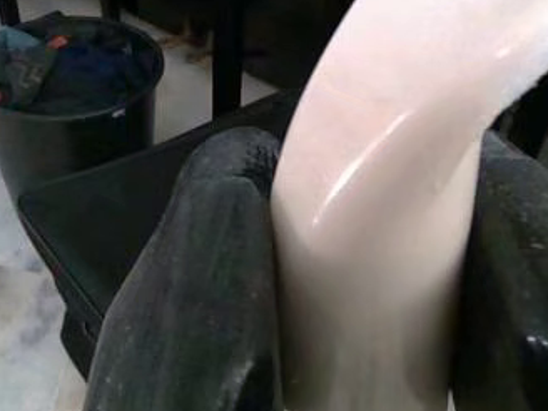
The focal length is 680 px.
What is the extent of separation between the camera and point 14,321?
3.133ft

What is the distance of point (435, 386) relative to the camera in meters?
0.079

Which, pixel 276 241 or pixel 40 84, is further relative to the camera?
pixel 40 84

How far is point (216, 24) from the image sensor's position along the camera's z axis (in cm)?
89.3

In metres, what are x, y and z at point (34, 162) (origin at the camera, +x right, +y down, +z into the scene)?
(-0.331, -0.059, 0.922)

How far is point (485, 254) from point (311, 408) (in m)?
0.029

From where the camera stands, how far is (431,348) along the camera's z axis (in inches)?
2.85

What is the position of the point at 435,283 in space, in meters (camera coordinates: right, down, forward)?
(0.016, 0.007, 0.066)

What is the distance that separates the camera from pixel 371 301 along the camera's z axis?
0.218 feet

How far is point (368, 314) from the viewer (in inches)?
2.66

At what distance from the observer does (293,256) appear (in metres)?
0.067

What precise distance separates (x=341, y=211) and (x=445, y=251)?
11mm

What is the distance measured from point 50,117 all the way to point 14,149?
10.5 centimetres

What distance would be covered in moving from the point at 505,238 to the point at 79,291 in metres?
0.702

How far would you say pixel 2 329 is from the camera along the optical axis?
0.945m
